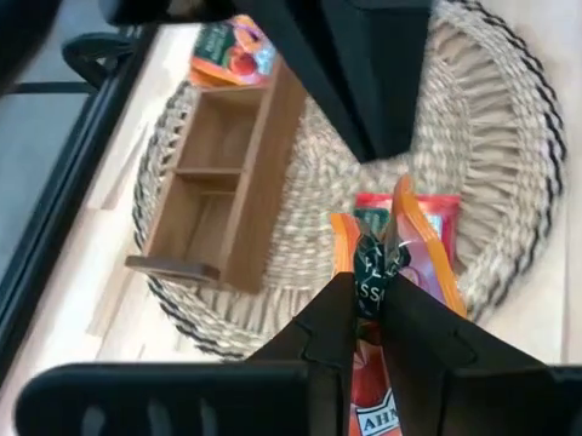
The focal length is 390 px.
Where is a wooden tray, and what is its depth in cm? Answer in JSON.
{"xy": [218, 204], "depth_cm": 33.8}
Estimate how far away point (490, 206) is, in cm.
27.5
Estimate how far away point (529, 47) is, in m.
0.316
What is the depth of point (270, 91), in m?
0.314
